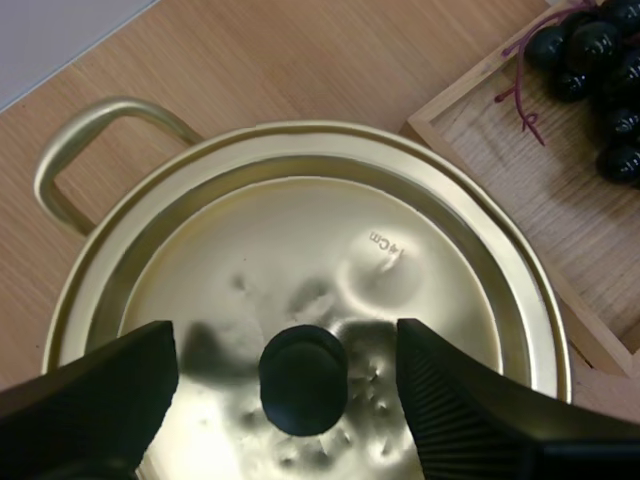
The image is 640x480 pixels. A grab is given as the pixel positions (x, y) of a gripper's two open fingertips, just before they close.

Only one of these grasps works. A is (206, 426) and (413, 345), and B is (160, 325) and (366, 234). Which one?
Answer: A

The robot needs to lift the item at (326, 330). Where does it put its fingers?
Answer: [[230, 349], [382, 385]]

